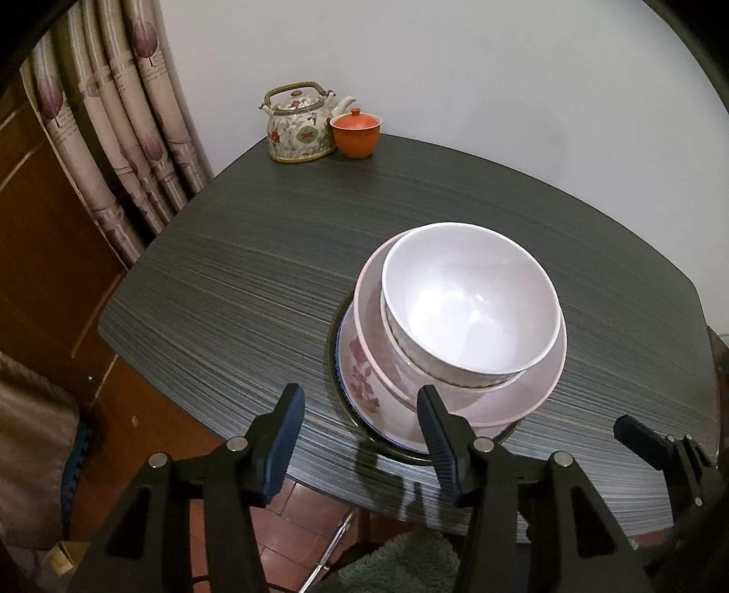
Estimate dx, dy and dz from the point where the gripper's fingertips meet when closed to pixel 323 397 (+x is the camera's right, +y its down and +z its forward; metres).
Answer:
(-0.034, 0.036, 0.105)

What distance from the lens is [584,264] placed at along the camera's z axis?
0.31 meters

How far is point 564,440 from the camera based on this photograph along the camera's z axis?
0.20 metres

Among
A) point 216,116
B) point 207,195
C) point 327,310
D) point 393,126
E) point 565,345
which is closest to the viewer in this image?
point 565,345

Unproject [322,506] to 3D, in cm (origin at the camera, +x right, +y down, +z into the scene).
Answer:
(-11.4, 55.3, 67.1)

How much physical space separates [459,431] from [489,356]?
87 mm

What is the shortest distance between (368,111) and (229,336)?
1.631 feet

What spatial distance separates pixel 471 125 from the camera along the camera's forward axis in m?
0.40

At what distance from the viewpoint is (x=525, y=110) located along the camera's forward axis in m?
0.33

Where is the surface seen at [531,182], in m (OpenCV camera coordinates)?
(0.315, -0.246, 0.412)

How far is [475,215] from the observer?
13.90 inches

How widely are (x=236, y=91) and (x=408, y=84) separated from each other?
0.44 metres

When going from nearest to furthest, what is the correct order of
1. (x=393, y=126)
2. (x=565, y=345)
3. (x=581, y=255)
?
1. (x=565, y=345)
2. (x=581, y=255)
3. (x=393, y=126)

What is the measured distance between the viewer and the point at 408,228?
0.34m

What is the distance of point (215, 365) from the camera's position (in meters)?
0.25

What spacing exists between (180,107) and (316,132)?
2.006ft

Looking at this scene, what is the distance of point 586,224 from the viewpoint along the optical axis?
1.179 ft

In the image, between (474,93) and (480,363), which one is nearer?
(480,363)

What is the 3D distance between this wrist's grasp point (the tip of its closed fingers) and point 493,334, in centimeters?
9.3

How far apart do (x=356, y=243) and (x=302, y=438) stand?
0.726 ft

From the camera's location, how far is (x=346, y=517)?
0.63 m

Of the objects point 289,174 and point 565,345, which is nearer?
point 565,345

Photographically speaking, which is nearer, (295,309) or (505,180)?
(295,309)

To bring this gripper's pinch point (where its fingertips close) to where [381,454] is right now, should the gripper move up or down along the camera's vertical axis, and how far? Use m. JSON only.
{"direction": "down", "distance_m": 0.079}

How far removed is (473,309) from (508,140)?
431 millimetres

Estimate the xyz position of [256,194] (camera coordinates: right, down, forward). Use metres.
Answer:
(-0.166, -0.189, 0.390)

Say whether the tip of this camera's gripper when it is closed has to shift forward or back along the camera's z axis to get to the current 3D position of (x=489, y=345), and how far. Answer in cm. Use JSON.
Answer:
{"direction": "forward", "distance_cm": 3.1}
